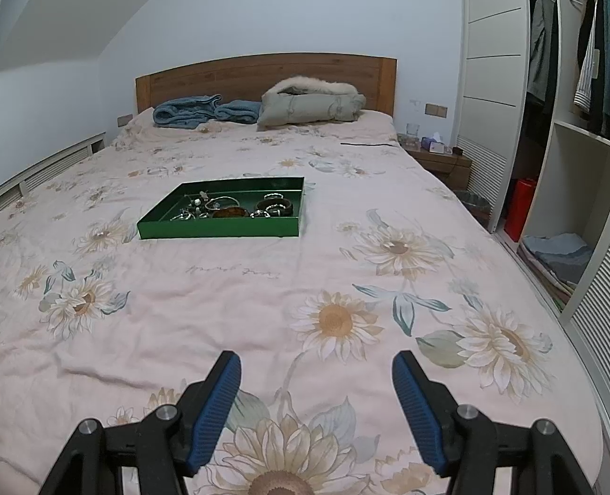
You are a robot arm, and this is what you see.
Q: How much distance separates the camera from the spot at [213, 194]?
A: 65.0 cm
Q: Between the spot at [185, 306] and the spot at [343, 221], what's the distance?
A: 30.4 cm
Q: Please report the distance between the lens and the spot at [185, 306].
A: 33.0 cm
